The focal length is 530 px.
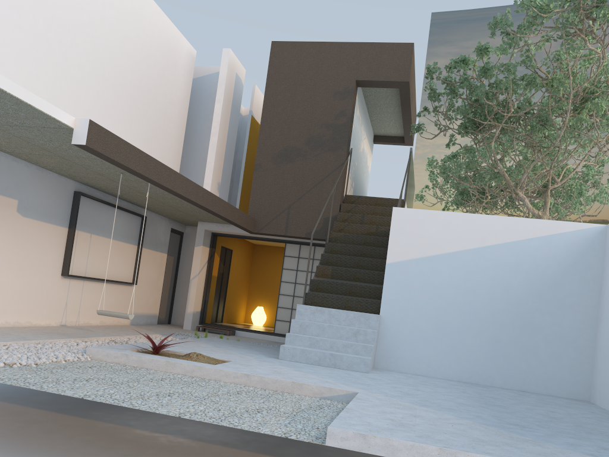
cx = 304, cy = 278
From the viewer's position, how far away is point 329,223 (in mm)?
8903

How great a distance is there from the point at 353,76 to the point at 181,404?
7.80 meters

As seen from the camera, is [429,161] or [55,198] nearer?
[55,198]

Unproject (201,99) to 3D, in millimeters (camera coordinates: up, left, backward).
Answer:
(3993, 2289, -11714)

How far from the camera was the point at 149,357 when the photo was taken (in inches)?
210

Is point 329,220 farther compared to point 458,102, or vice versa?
point 458,102

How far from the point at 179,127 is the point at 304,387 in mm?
7556

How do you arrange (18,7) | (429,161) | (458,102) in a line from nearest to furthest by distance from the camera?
(18,7) → (429,161) → (458,102)

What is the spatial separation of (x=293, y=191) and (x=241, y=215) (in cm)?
119

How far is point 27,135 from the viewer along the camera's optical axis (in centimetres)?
557

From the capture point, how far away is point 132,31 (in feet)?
28.9

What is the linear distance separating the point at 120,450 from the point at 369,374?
9.79 ft

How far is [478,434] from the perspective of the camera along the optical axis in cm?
365

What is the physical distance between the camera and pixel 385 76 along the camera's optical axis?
9675 millimetres

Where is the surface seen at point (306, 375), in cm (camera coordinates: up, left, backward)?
(-102, -2, -550)

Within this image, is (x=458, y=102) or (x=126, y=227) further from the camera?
(x=458, y=102)

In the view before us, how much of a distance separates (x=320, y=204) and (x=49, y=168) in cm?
457

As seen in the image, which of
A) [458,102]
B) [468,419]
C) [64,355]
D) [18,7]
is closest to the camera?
[468,419]

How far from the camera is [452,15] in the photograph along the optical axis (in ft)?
71.5

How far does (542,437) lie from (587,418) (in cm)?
167

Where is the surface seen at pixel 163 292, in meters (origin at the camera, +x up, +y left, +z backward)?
(-0.30, 2.96, -11.00)

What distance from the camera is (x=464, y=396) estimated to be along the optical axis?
18.0ft

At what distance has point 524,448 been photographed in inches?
133
